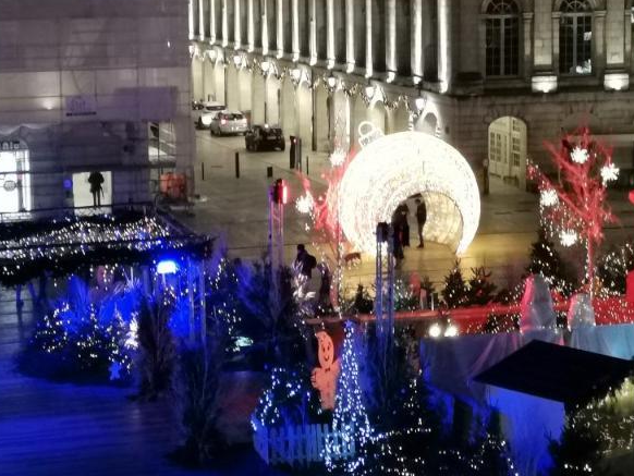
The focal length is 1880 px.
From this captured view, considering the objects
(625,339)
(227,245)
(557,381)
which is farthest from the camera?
(227,245)

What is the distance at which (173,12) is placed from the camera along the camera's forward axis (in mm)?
53841

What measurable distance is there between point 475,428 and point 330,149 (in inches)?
1828

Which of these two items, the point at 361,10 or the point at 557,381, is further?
the point at 361,10

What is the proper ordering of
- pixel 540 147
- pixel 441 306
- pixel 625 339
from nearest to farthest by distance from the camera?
1. pixel 625 339
2. pixel 441 306
3. pixel 540 147

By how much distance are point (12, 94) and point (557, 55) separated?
16.6 metres

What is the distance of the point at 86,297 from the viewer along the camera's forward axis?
34.3 meters

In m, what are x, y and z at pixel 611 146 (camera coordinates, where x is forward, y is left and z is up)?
(58.25, -9.08, 2.82)

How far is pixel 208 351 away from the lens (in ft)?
90.6

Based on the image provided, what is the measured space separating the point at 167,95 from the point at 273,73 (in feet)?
78.5

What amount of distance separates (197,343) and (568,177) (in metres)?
27.4

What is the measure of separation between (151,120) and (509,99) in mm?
11006

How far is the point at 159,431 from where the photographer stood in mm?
28331

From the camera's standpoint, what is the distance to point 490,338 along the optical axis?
28.3 metres

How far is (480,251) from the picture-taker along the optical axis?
4647 cm

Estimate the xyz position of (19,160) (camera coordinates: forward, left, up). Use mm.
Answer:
(53770, 8517, 2211)

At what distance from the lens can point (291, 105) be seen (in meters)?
76.3

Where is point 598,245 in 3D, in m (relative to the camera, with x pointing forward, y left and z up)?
(43.85, -6.54, -0.18)

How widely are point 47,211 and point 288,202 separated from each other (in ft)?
54.5

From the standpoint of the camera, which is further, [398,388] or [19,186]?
[19,186]

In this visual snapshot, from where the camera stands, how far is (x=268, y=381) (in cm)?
3133

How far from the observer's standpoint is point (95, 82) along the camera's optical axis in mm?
53526

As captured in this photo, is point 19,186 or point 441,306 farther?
point 19,186
